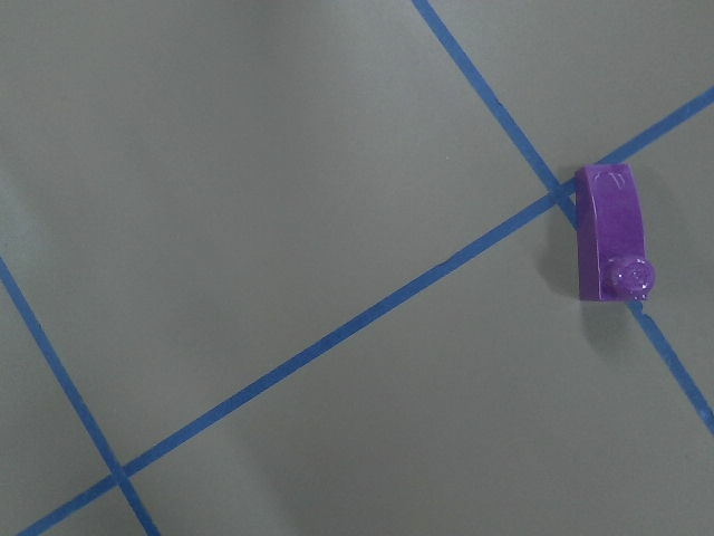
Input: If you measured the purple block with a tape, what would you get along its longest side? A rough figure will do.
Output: approx. 9 centimetres
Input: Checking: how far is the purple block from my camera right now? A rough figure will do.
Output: approx. 33 centimetres
